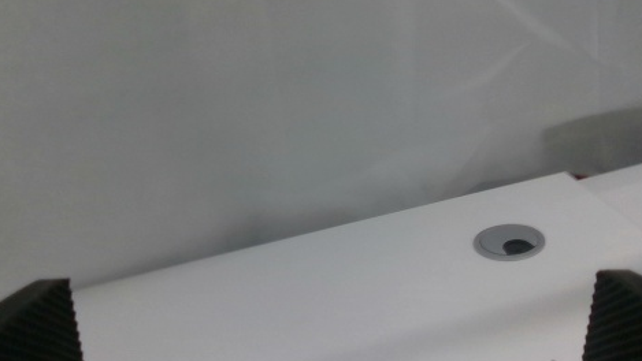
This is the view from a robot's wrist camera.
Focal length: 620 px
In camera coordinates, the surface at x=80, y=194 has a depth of 57 cm.
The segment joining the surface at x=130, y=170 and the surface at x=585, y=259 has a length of 40 cm.
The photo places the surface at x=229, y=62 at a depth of 56 cm.
